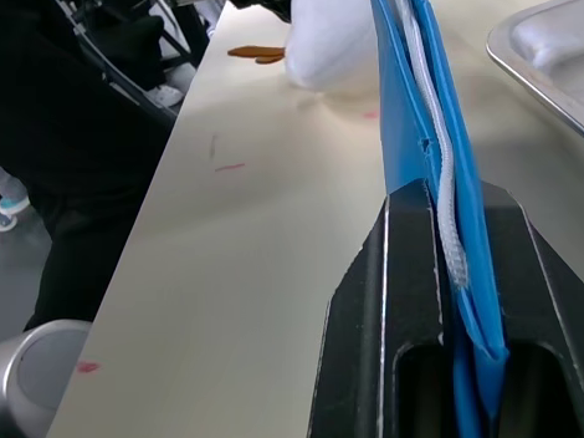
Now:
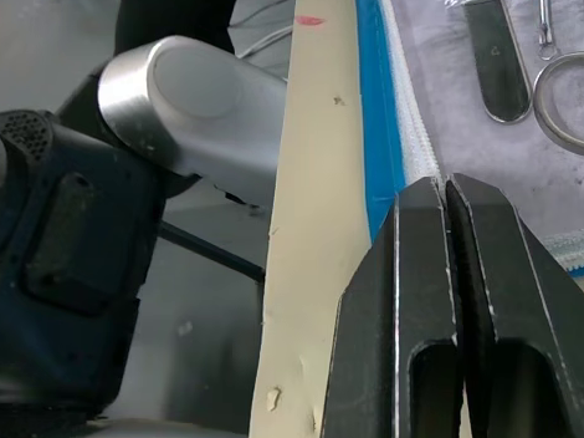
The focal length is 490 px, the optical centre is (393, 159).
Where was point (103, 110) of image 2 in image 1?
out of view
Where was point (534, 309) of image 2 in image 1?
on the gripper
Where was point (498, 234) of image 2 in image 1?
on the gripper
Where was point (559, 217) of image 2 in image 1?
out of view
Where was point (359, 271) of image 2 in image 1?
on the gripper
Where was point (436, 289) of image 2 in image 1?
on the gripper
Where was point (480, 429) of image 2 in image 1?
on the gripper
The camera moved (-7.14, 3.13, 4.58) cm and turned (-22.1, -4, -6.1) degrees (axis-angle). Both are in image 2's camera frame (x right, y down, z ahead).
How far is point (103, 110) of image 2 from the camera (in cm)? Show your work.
Same point in image 1: out of view, so can't triangulate
Estimated depth: about 27.7 cm
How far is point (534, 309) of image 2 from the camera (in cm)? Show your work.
Same point in image 1: it moves with the camera, so can't triangulate
Estimated depth: about 6.1 cm
